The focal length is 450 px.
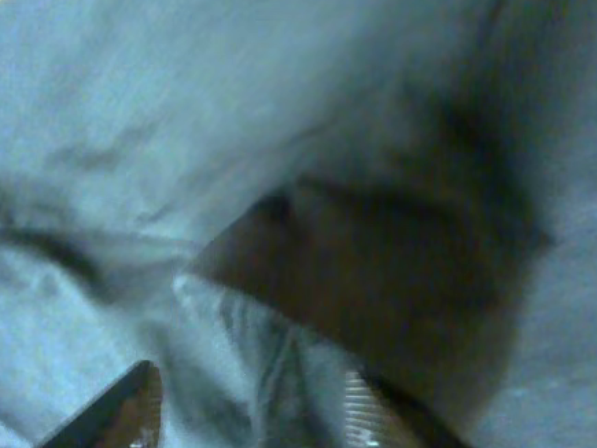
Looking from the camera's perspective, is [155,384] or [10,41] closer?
[155,384]

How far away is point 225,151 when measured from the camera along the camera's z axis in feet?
0.523

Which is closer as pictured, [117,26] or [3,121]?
[117,26]

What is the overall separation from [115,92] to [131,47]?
18mm

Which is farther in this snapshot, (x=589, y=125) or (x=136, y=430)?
(x=589, y=125)

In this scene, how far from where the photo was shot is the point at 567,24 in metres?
0.120

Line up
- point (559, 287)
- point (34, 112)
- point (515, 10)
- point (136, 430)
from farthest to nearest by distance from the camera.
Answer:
point (34, 112)
point (559, 287)
point (515, 10)
point (136, 430)

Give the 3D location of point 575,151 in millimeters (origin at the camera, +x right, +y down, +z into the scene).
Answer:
(76, -20, 130)

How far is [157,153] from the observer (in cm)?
16.5

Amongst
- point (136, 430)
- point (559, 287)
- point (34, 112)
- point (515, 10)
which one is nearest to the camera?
point (136, 430)

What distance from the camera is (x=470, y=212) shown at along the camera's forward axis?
0.449 feet

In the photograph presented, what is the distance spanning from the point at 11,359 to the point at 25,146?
9.3cm

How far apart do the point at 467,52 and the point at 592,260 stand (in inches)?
2.84

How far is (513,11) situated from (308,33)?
0.056 m

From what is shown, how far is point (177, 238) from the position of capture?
6.96 inches

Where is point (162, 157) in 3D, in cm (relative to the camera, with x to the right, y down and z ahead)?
(-5.2, -2.5, 16.5)

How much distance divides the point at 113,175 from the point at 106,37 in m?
0.052

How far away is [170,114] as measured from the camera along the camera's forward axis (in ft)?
0.519

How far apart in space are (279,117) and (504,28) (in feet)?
0.226

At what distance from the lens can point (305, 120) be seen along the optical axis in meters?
0.149

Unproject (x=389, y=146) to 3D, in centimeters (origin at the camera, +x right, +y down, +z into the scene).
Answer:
(2.7, -2.4, 13.8)

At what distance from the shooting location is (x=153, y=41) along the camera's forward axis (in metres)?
0.149

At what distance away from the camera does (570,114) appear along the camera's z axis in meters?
0.127
